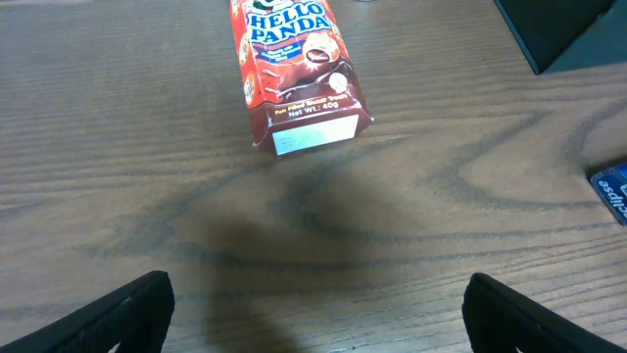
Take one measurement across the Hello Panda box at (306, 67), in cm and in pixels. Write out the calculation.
Real span ≈ 7.2 cm
Edge pixels: (242, 81), (349, 58)
Span in pixels = sqrt((349 - 242)^2 + (81 - 58)^2) = 109 px
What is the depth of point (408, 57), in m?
0.260
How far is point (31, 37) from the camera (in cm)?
25.5
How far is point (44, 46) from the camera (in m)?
0.253
